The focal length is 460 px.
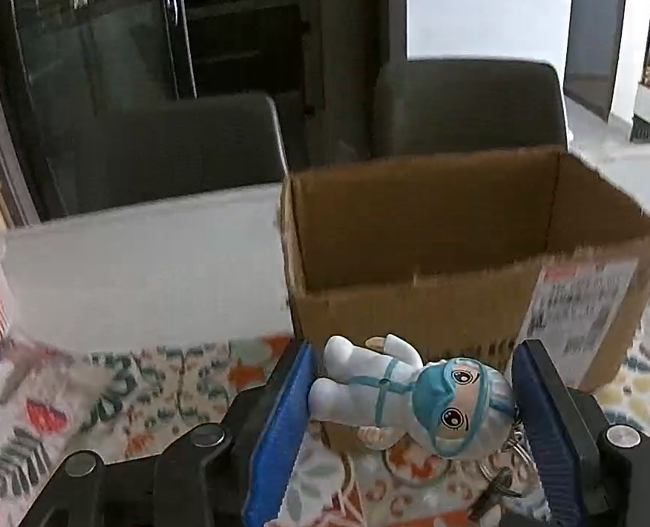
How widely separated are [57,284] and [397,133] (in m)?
0.616

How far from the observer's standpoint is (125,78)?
4.557ft

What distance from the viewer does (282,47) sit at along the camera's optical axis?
9.817 ft

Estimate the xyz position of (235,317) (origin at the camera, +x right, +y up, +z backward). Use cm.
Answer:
(-8.9, -5.3, -44.3)

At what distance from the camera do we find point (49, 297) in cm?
49.8

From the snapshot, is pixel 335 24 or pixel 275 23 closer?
pixel 335 24

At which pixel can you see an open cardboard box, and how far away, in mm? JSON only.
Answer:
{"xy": [420, 325], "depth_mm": 234}

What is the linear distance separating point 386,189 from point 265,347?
17.9 cm

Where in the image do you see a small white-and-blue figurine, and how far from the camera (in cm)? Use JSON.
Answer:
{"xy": [412, 395], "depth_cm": 10.4}

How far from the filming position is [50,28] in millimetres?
1234

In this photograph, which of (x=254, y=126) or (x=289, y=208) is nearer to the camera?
(x=289, y=208)

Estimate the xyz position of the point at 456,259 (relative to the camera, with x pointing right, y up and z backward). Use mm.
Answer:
(115, 3, -389)

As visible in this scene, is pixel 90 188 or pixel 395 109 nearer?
pixel 90 188

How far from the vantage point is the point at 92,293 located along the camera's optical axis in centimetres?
49.5

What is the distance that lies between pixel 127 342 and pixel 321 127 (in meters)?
1.413

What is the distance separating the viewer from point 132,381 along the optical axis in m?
0.388

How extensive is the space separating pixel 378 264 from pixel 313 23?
1.379 metres

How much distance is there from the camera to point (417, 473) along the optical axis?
293 mm

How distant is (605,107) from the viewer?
2.654 meters
